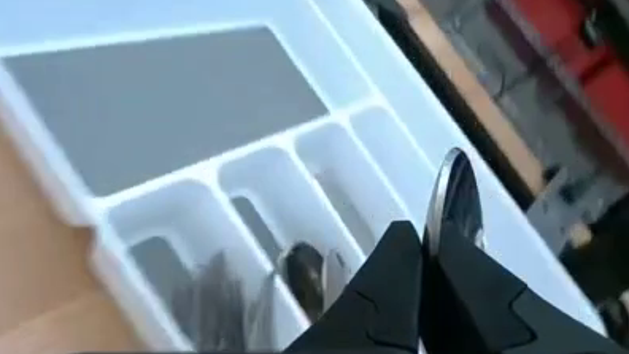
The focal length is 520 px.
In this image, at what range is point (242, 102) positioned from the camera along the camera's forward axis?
1.195ft

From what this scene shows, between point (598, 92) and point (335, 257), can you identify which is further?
point (598, 92)

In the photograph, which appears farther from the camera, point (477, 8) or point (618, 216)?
point (477, 8)

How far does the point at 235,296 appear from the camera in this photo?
0.835 ft

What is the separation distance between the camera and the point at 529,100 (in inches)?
92.82

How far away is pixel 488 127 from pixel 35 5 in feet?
1.43

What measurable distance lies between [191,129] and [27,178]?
95 mm

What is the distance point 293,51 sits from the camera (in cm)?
42.4

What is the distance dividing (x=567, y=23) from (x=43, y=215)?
2.09 metres

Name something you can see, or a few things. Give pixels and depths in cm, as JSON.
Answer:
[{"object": "spoon", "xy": [451, 200], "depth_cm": 10.7}]

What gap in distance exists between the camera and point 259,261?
0.26m

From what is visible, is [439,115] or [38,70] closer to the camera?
[38,70]

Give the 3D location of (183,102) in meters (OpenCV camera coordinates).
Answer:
(-0.081, -0.047, 0.335)

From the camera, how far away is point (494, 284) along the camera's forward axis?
0.07 m

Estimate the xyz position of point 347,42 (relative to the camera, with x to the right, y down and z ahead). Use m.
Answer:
(0.029, -0.117, 0.442)

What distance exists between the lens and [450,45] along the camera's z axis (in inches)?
24.30

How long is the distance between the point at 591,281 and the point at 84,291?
40.6 cm

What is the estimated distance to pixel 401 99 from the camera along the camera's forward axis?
0.43 meters
